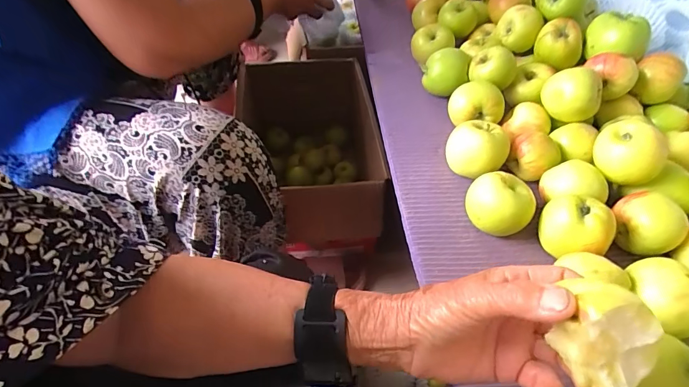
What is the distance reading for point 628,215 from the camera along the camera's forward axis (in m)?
0.38

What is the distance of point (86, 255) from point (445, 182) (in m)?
0.36

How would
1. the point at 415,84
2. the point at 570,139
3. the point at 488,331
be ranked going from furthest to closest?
the point at 415,84 → the point at 570,139 → the point at 488,331

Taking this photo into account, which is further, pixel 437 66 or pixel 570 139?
pixel 437 66

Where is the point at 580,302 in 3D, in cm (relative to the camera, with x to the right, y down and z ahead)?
(11.7, 5.4, 19.4)

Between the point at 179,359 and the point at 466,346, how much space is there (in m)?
0.20

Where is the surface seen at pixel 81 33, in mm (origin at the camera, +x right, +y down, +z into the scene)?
(-305, -187, 454)

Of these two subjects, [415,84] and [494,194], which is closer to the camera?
[494,194]

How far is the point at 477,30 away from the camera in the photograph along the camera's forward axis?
61.9 centimetres

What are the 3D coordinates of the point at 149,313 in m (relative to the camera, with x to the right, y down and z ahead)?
(-0.133, 0.082, 0.267)

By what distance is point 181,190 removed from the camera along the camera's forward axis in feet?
1.43

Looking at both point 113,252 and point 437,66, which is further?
point 437,66

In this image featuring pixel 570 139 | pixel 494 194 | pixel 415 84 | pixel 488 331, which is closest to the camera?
pixel 488 331

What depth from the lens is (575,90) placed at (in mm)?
443

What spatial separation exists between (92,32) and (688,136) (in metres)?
0.70

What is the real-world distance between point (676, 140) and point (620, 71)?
10.2cm

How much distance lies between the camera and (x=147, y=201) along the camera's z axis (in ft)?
1.49

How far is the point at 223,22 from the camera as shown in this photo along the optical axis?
0.50 meters

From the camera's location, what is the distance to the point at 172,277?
0.28m

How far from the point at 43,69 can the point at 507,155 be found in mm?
525

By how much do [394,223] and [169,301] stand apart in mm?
513

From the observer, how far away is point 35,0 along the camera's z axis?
1.377 ft

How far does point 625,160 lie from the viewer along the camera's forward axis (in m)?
0.39
